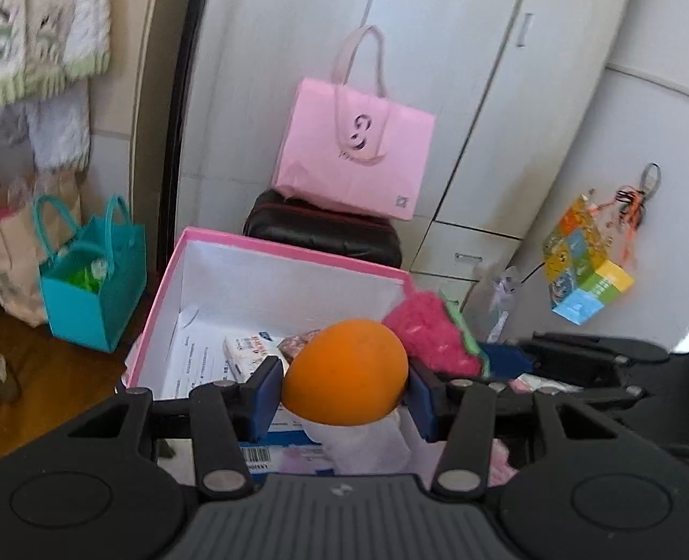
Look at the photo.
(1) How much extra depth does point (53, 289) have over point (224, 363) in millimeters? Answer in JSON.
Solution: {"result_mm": 348}
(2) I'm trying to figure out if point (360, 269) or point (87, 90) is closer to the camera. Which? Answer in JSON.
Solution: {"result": "point (360, 269)"}
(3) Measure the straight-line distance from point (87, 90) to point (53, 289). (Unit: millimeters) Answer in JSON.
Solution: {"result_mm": 520}
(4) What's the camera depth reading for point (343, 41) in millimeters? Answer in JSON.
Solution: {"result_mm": 766}
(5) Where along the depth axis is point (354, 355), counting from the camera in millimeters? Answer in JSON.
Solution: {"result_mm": 129}
